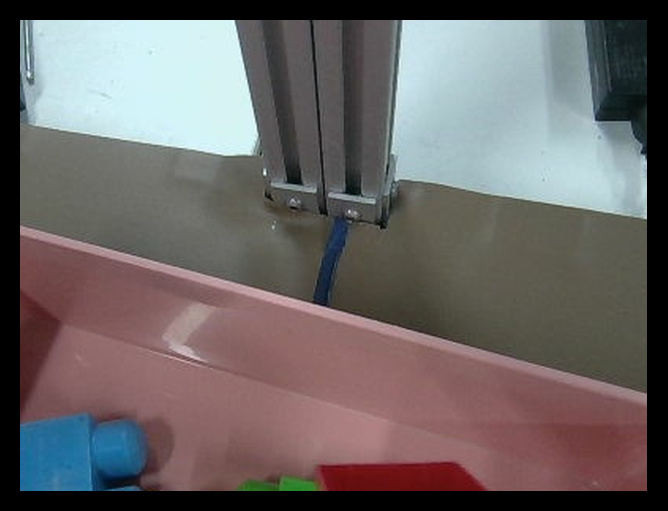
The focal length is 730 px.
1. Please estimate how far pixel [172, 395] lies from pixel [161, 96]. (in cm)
25.2
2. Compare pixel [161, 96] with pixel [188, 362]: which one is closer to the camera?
pixel [188, 362]
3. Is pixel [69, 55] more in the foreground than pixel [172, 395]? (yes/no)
No.
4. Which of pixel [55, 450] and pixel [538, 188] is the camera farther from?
pixel [538, 188]
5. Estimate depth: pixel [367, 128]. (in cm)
32.6
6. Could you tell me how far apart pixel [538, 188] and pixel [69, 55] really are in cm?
35.2
